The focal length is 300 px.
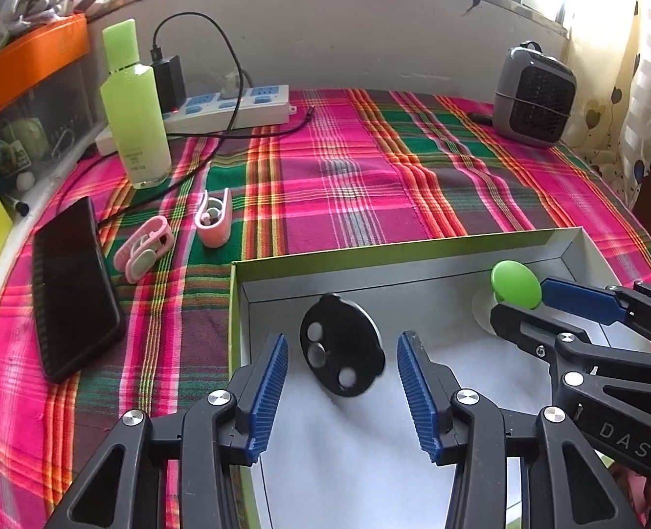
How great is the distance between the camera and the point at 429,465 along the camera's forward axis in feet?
0.358

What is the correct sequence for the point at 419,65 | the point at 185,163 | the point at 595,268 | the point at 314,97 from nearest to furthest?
1. the point at 595,268
2. the point at 185,163
3. the point at 314,97
4. the point at 419,65

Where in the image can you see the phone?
(76, 287)

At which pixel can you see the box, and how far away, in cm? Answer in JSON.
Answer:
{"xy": [391, 253], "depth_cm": 15.0}

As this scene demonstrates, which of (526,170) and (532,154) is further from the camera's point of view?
(532,154)

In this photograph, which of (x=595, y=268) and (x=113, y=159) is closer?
(x=595, y=268)

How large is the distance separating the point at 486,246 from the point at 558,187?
211 millimetres

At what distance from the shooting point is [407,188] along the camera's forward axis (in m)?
0.231

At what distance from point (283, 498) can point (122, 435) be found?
0.259ft

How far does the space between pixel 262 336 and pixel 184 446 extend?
0.093m

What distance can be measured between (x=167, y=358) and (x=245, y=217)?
10.9cm

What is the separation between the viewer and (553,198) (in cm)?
23.7

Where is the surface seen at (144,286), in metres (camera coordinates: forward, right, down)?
(0.170, -0.118, 0.014)

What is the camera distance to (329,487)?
4.11 inches

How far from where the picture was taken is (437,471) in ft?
0.351

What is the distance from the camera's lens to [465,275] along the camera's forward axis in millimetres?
175

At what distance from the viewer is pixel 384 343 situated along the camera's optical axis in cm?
14.9

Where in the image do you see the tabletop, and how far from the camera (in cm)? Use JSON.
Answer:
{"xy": [367, 185], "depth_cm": 23.3}

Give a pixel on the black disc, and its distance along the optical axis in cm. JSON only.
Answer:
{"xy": [342, 346], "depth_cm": 12.4}

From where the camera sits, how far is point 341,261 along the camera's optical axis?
0.148 meters

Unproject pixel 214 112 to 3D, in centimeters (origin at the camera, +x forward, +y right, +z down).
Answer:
(28.3, -12.3, -16.4)
